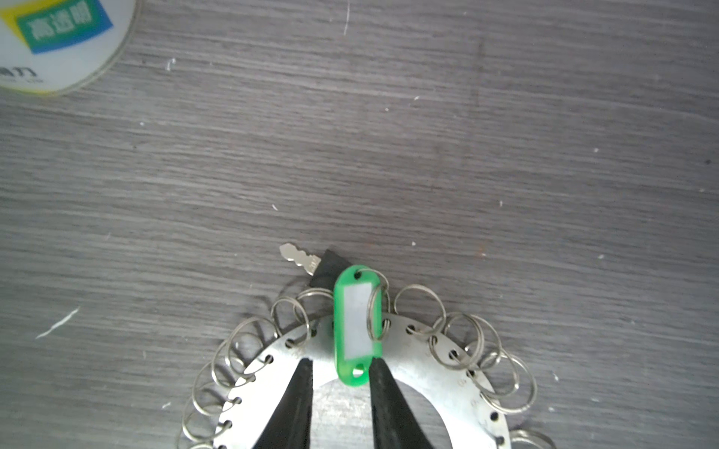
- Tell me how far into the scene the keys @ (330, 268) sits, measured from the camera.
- Around 0.117 metres
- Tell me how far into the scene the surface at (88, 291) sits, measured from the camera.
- Around 0.116 metres
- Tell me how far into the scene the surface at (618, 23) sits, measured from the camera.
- Around 0.117 metres
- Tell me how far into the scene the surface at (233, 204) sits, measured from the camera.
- Around 0.116 metres
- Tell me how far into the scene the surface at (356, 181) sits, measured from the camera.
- Around 0.116 metres
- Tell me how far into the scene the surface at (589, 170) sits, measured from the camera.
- Around 0.118 metres
